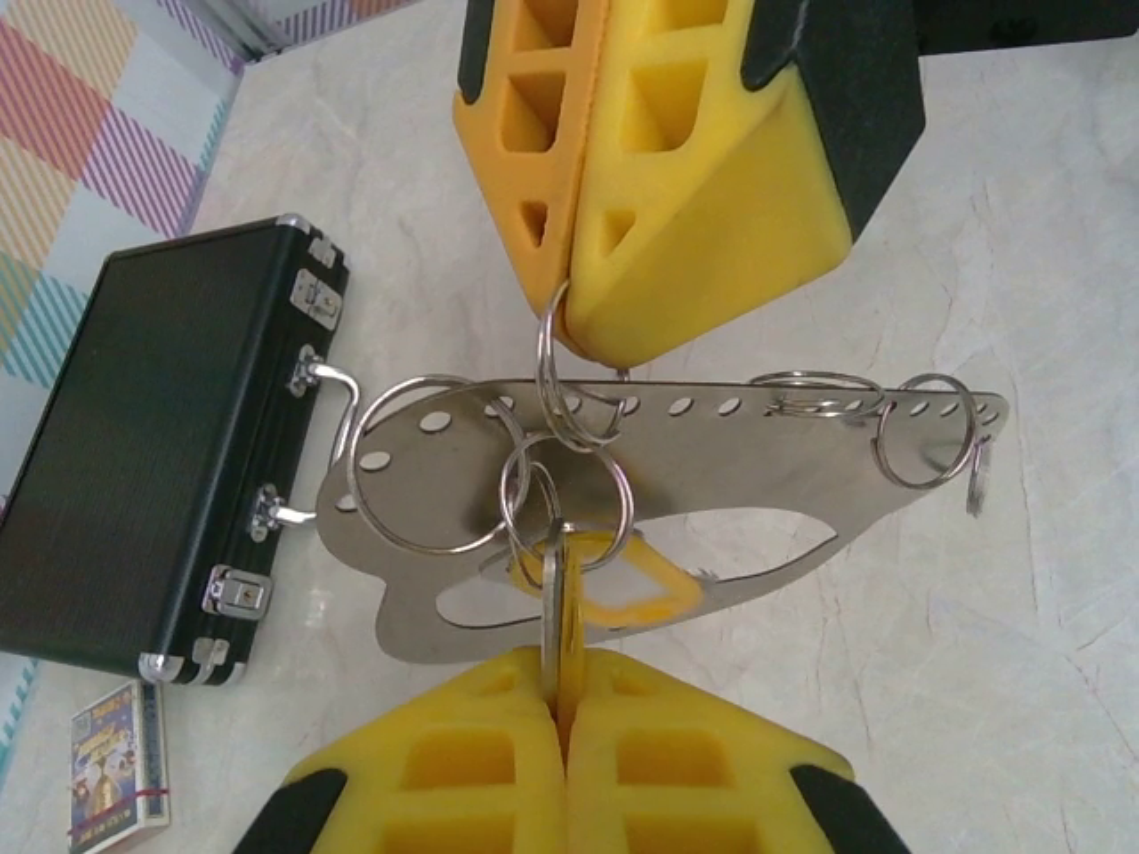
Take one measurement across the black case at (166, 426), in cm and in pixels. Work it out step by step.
Physical size ~ 29.0 cm
Edges: (106, 669), (216, 231)
Size in the image = sqrt((216 - 106)**2 + (669 - 231)**2) = 452 px
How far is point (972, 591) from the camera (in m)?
0.28
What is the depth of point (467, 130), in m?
0.10
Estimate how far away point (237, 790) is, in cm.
39.3
